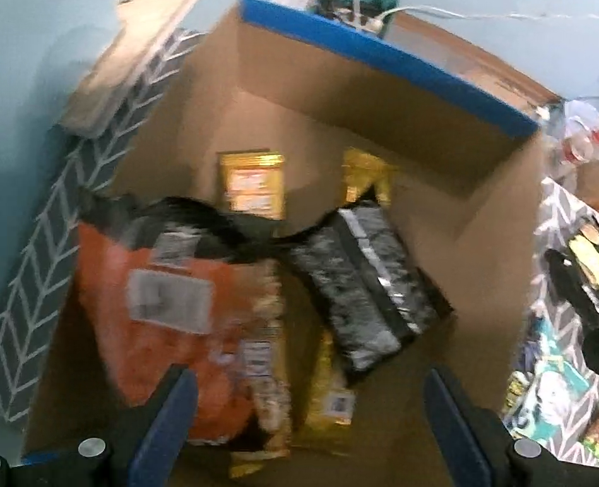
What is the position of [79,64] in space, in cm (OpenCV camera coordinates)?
(-17.4, -14.5, 24.8)

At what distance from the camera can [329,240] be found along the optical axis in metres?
0.225

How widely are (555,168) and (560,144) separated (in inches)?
4.07

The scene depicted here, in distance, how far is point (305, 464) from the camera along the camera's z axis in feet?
0.793

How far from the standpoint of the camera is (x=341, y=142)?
0.314 meters

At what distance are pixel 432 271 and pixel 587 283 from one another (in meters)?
0.154

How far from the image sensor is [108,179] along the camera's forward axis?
0.927 ft

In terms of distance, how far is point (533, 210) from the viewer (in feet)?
0.661

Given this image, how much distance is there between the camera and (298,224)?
29.1 centimetres

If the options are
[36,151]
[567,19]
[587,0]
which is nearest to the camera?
[36,151]

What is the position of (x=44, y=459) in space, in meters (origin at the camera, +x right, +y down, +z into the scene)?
(-0.131, 0.107, 0.143)

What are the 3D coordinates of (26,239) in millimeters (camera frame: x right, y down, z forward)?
(-223, -7, 260)

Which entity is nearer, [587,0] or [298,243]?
[298,243]

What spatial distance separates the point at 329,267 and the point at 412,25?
4.434 feet

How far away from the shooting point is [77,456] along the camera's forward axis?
6.4 centimetres

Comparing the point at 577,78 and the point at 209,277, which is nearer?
the point at 209,277

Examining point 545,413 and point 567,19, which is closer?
point 545,413

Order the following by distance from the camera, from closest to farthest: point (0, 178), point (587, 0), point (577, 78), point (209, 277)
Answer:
point (209, 277) → point (0, 178) → point (587, 0) → point (577, 78)

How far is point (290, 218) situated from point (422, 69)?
0.144 meters

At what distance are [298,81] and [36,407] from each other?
0.274m

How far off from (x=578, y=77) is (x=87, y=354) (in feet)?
5.314

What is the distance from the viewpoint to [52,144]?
0.258m

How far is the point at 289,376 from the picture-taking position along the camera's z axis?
253mm
